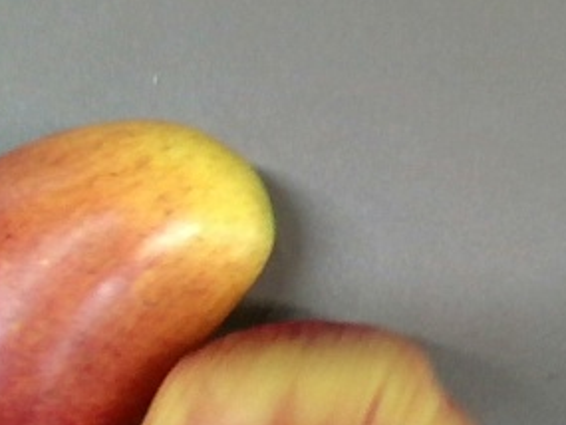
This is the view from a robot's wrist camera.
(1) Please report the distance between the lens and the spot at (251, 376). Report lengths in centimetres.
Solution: 12.9 centimetres
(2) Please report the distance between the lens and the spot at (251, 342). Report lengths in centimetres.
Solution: 13.8 centimetres
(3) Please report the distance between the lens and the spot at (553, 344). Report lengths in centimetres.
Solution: 18.2 centimetres
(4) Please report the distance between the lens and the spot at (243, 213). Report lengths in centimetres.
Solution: 15.6 centimetres
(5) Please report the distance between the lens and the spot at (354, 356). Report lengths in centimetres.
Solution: 13.2 centimetres
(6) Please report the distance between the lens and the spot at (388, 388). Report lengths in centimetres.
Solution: 12.6 centimetres
